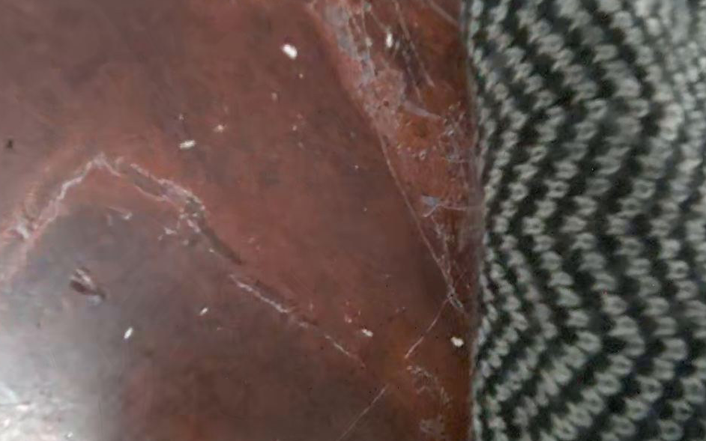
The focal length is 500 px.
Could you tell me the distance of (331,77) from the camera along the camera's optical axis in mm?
133

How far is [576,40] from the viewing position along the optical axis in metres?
0.107

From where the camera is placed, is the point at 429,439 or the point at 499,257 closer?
the point at 499,257

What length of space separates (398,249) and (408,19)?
0.058m

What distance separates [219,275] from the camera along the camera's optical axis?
129mm

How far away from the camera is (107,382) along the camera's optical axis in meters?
0.125

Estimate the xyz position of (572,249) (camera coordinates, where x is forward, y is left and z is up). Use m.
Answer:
(0.102, -0.048, -0.006)

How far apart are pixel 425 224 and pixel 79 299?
0.079 meters

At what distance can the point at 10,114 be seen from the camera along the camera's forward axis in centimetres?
12.1

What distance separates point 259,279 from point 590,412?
0.081 m

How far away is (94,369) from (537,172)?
0.346 ft

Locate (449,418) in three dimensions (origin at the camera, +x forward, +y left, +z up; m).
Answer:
(0.141, -0.028, -0.052)

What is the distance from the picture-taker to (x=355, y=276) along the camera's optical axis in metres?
0.135

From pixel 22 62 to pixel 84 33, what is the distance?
0.013m

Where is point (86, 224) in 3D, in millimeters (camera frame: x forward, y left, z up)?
(124, 55, -1)

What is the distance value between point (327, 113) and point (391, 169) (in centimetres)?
2.1

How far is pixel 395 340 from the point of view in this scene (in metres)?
0.137

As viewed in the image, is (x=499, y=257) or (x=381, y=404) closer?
(x=499, y=257)

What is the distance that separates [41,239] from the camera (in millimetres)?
123

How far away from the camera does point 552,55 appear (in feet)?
0.357
